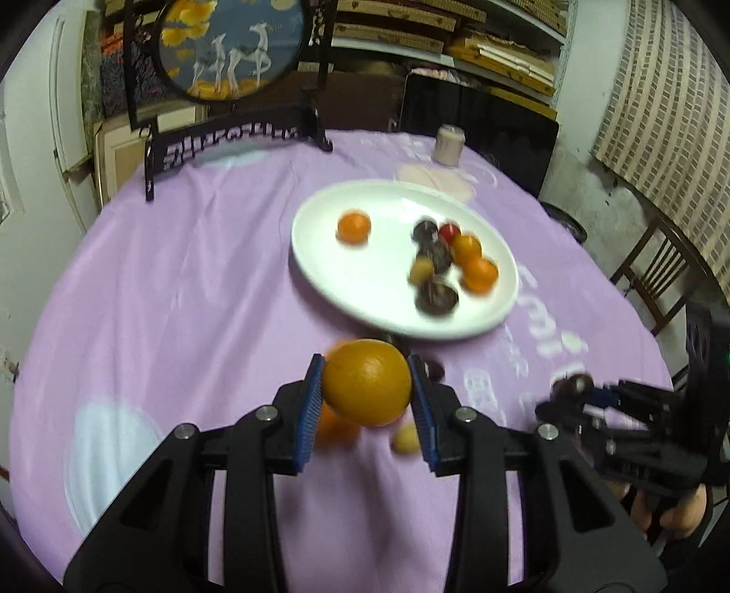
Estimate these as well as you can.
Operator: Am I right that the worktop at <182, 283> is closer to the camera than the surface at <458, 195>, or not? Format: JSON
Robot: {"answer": true}
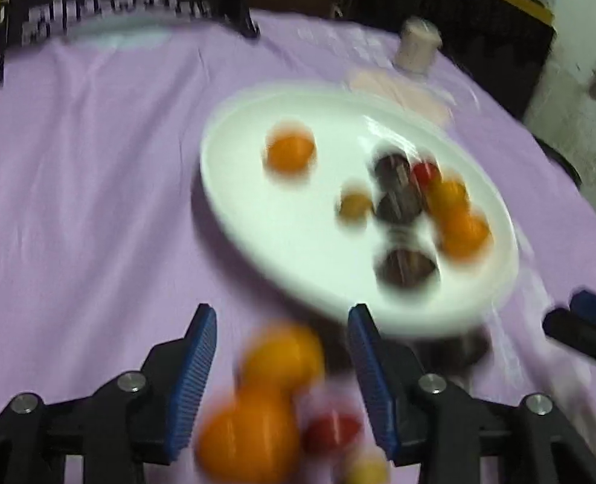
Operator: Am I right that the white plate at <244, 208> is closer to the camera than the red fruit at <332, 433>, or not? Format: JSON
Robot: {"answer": false}
